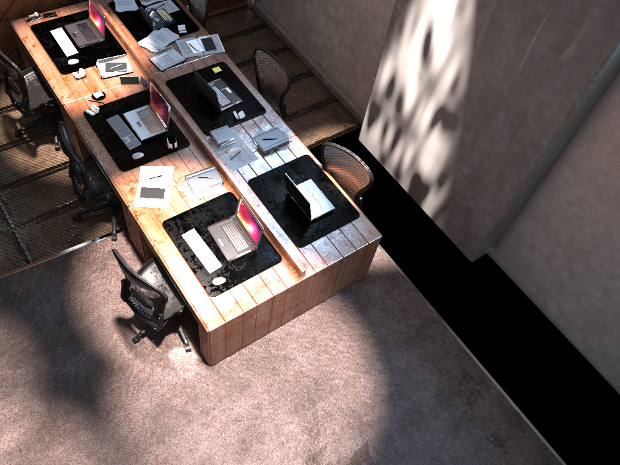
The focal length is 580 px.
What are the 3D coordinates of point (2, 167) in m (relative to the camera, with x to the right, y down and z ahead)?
(-3.12, -0.66, 5.97)

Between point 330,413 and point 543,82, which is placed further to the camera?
point 330,413

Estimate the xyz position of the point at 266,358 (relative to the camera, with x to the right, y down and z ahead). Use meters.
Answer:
(-0.39, 1.11, 5.15)

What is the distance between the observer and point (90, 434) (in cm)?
463

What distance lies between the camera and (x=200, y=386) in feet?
16.2

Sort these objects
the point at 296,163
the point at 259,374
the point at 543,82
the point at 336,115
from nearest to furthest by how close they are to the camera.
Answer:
1. the point at 543,82
2. the point at 259,374
3. the point at 296,163
4. the point at 336,115

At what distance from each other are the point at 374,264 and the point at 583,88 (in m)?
2.57

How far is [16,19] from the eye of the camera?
625 cm

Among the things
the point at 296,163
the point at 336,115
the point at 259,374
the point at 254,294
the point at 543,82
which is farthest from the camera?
the point at 336,115

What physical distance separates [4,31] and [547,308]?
20.7 feet

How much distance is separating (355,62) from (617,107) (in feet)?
10.2

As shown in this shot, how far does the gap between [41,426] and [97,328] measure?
89cm

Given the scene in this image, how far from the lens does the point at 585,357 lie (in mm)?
5549

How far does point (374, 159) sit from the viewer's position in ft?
21.8

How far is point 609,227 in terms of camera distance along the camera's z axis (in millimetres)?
4700

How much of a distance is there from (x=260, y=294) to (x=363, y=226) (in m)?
1.14

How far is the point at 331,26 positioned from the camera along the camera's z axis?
6.69m

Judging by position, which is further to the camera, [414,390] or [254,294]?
[414,390]

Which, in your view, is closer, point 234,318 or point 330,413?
point 234,318

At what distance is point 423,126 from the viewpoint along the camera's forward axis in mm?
5577

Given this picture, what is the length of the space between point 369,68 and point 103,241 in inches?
131

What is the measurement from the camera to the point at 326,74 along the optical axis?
7.19 meters

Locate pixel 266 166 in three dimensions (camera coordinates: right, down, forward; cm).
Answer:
(-41, -61, 543)
